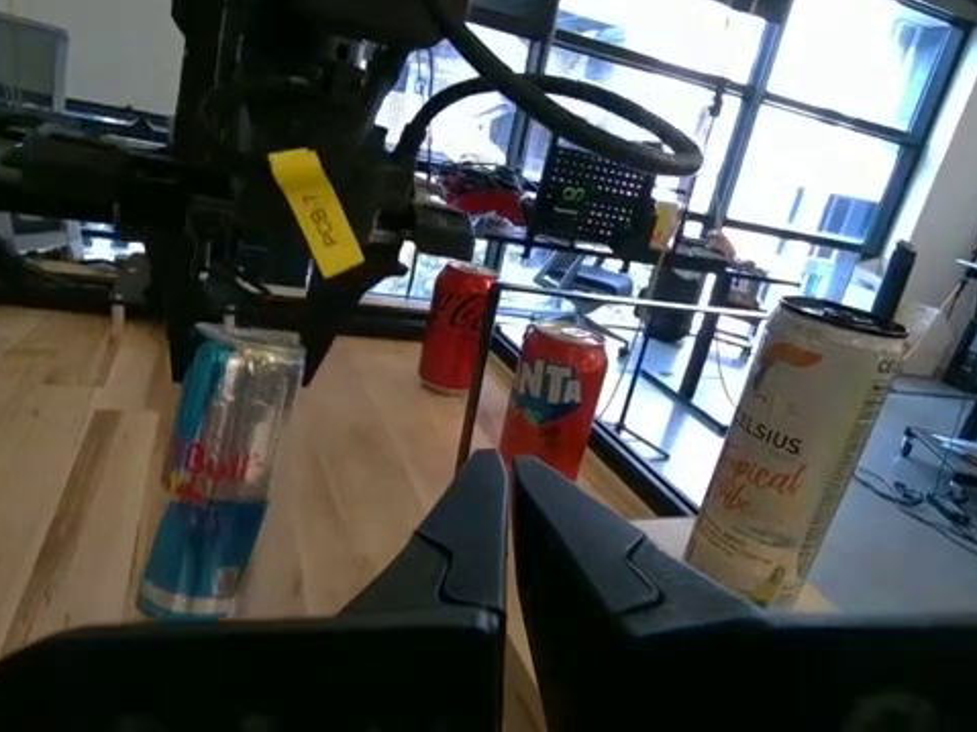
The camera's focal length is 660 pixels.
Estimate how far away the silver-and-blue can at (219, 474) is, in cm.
28.8
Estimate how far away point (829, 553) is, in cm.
230.4
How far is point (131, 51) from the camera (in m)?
3.028
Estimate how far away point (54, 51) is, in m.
2.653
